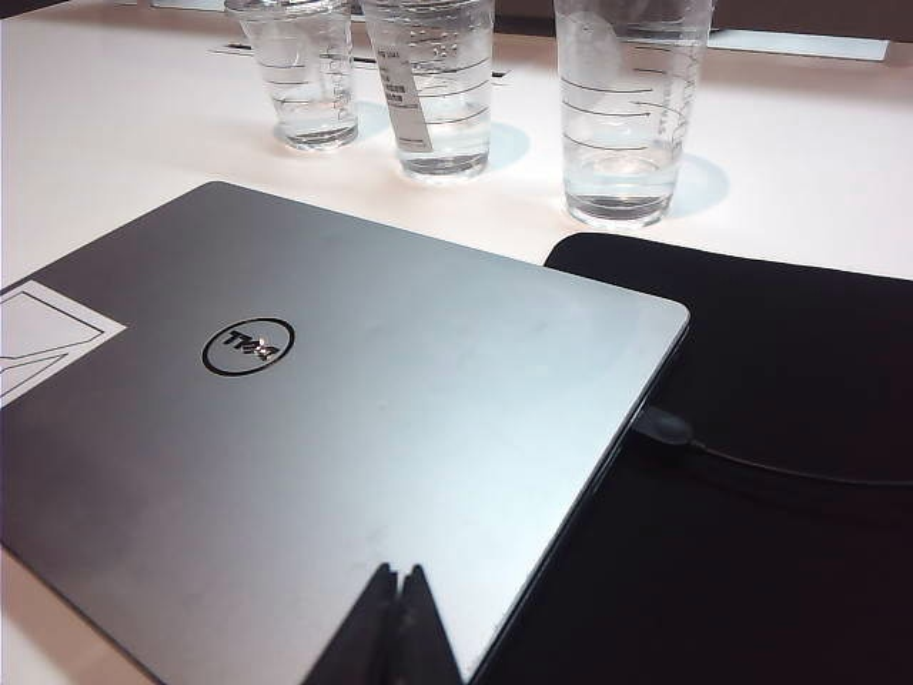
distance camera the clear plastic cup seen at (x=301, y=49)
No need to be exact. Relative to the camera, the clear plastic cup seen at (x=301, y=49) sits at a depth of 45 cm.
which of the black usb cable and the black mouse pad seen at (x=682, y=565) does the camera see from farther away Given the black usb cable and the black mouse pad seen at (x=682, y=565), the farther one from the lens is the black usb cable.
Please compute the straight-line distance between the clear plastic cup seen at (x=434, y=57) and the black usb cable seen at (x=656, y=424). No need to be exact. The vector from the clear plastic cup seen at (x=434, y=57) to the black usb cable seen at (x=656, y=424) has a length of 27 cm.
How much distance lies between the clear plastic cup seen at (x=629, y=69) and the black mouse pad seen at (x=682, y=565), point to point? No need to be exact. Straight-line distance, the clear plastic cup seen at (x=629, y=69) to the black mouse pad seen at (x=682, y=565): 24 cm.
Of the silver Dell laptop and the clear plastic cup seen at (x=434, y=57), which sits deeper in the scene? Of the pair the silver Dell laptop and the clear plastic cup seen at (x=434, y=57), the one farther out is the clear plastic cup.
